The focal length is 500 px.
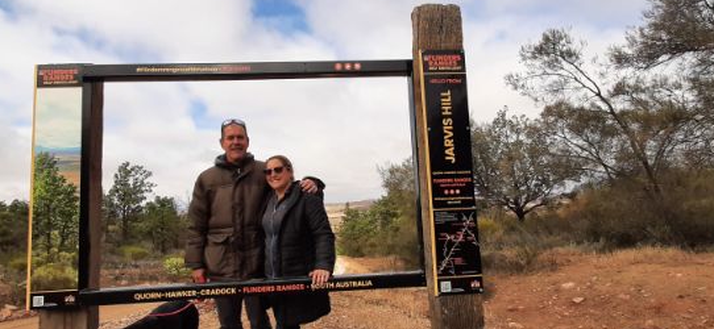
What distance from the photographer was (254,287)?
2642 millimetres

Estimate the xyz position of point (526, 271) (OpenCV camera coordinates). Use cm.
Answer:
(368, 235, 1100)

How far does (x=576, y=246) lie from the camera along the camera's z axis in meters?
12.6

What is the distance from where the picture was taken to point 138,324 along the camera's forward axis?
140 inches

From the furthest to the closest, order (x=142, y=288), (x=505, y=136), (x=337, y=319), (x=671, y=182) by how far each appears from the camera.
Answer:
(x=505, y=136) > (x=671, y=182) > (x=337, y=319) > (x=142, y=288)

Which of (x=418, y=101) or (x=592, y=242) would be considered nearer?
(x=418, y=101)

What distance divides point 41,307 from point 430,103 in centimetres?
236

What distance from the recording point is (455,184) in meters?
2.79

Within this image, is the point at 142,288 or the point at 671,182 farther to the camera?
the point at 671,182

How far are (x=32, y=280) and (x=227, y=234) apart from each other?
3.44 ft

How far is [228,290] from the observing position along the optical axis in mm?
2637

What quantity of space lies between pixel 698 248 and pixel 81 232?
12617mm

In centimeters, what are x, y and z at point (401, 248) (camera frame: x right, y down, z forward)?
(108, 207, 1236)

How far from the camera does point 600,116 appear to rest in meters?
14.5

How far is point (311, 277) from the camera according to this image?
2.72 metres

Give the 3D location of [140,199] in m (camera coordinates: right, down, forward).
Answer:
(-2.44, 0.39, 5.50)

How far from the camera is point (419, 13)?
292 centimetres

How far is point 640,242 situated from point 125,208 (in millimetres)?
11587

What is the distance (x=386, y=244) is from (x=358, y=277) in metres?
9.10

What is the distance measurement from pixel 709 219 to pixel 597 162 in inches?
126

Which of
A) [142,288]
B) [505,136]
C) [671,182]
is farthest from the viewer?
[505,136]

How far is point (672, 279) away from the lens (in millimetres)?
8307

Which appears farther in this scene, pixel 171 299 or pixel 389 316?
pixel 389 316
